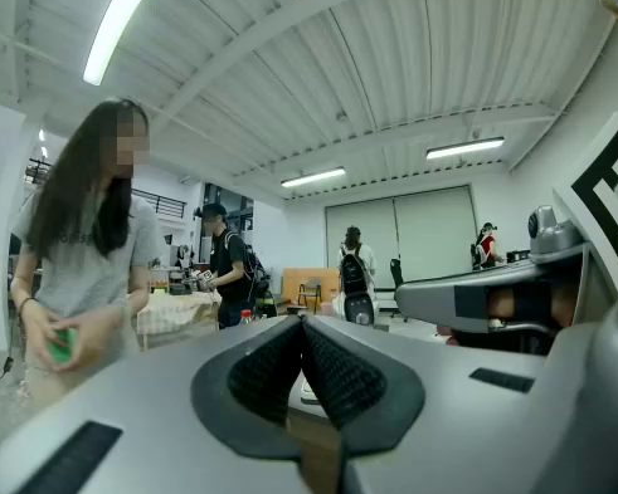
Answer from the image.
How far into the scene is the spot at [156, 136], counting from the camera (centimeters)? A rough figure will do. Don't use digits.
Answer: two hundred six centimetres
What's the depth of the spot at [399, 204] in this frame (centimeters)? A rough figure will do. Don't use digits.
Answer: four hundred fifty-six centimetres
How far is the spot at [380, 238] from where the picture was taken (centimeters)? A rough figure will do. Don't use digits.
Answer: four hundred sixty-seven centimetres
